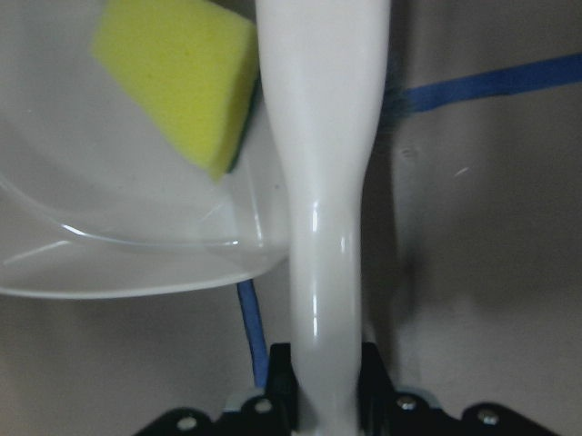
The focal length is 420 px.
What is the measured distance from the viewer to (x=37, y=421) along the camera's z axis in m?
0.250

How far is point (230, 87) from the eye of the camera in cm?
17.0

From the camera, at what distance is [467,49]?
15.6 cm

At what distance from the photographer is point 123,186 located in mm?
200

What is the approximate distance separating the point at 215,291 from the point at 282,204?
0.179 ft

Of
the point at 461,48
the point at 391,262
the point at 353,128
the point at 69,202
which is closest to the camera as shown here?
the point at 353,128

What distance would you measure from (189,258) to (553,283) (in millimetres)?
155

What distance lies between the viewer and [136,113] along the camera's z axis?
19.2 centimetres

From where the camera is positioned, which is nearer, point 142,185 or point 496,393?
point 496,393

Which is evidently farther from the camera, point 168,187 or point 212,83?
point 168,187

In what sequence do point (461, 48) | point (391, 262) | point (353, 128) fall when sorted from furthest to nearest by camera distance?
point (391, 262) > point (461, 48) > point (353, 128)

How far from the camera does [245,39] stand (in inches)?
6.43

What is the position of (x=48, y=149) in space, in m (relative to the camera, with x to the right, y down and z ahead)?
(-0.116, -0.033, 0.201)

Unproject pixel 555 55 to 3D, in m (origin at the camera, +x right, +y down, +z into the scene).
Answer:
(0.093, -0.058, 0.149)

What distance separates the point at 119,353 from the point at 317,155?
6.50 inches

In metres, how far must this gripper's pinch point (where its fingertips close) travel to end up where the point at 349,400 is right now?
0.028

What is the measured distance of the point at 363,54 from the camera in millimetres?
127

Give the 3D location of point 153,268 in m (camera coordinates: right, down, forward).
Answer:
(-0.066, 0.024, 0.202)

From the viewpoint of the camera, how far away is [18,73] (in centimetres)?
19.3

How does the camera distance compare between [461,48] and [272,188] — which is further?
[272,188]

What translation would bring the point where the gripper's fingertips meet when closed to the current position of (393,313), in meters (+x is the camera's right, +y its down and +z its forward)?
(0.031, -0.017, 0.022)

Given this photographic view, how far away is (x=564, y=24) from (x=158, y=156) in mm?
169

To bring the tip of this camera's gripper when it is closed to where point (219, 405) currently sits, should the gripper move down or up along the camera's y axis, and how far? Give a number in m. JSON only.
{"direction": "down", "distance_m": 0.037}

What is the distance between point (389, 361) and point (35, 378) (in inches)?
8.02

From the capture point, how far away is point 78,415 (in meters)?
0.240

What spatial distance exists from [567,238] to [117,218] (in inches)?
7.59

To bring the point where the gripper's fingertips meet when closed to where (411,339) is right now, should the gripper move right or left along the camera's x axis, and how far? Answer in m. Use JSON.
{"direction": "right", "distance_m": 0.039}
